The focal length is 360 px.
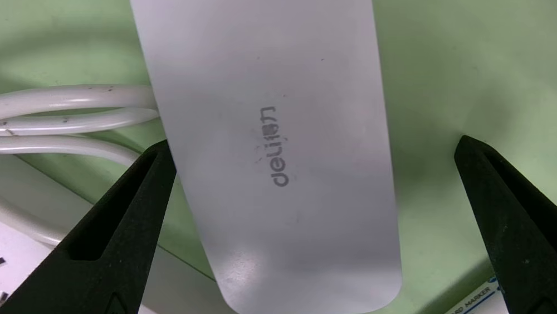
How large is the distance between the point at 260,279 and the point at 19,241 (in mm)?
79

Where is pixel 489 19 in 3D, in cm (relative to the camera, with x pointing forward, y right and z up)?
(10.4, 6.1, 4.0)

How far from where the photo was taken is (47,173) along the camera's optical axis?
0.14 metres

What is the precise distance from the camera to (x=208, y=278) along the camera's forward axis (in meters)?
0.15

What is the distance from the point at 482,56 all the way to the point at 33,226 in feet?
0.49

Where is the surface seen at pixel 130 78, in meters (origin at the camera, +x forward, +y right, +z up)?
(0.122, -0.050, 0.026)

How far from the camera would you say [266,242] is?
108mm

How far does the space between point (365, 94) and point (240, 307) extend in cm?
8.0

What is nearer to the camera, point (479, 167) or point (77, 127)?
point (479, 167)

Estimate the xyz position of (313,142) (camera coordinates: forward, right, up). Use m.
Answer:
(0.094, 0.009, 0.004)

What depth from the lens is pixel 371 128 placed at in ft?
0.30

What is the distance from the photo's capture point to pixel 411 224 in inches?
4.99

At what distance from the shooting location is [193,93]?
0.09 m

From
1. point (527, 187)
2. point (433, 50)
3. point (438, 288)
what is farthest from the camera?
point (438, 288)

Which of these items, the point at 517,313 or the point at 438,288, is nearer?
the point at 517,313

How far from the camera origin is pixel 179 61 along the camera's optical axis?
0.295 ft

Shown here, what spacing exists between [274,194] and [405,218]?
0.05 metres

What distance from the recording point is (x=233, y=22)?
8.5 cm

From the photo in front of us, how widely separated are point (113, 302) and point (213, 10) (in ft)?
0.22

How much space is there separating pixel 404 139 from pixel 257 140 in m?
0.05

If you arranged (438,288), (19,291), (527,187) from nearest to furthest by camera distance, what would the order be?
(19,291), (527,187), (438,288)

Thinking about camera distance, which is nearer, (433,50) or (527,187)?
(527,187)

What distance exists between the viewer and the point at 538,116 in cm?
11.1
